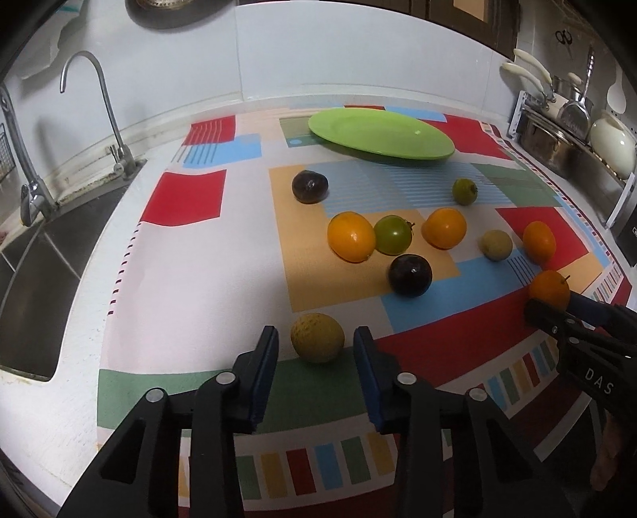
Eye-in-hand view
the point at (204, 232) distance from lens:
7.4 inches
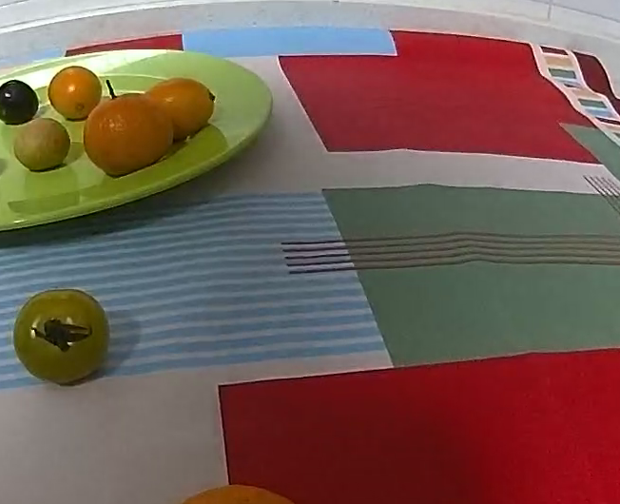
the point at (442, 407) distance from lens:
6.6 inches
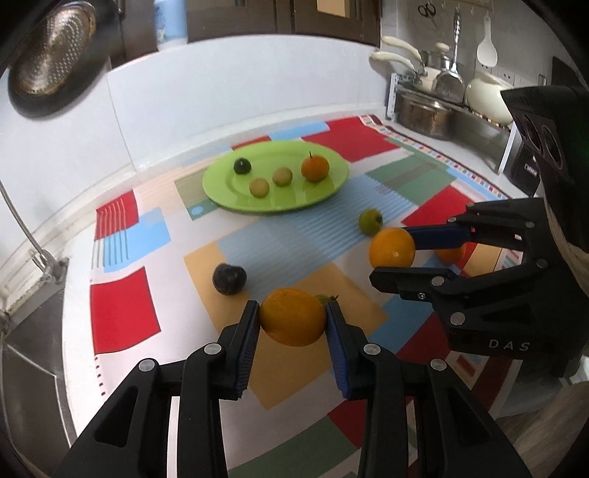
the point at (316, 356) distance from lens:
6.3 inches
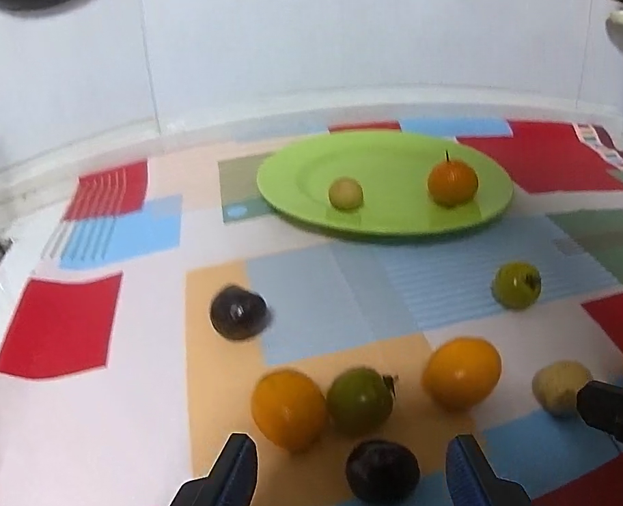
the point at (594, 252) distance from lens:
10.9 inches
